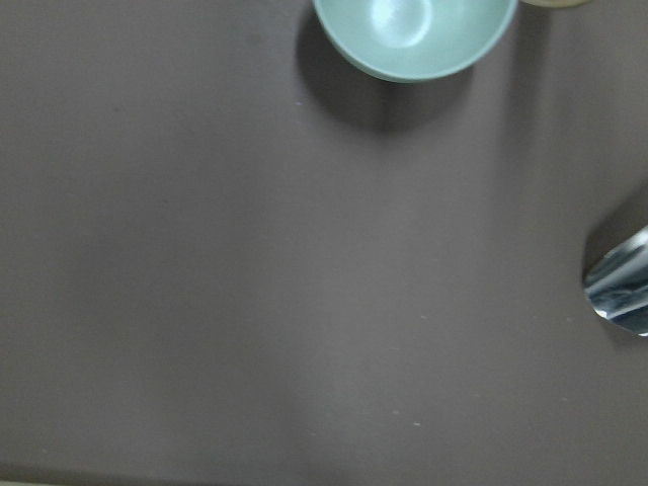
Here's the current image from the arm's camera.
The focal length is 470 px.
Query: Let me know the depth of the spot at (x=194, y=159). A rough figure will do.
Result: 13 inches
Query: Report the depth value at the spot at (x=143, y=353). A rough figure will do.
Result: 13 inches
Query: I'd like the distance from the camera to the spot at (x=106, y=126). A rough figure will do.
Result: 13 inches
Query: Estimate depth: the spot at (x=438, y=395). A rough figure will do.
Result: 14 inches
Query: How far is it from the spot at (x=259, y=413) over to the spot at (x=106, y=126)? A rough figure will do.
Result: 9 inches
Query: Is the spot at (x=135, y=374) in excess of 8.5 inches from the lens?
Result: Yes
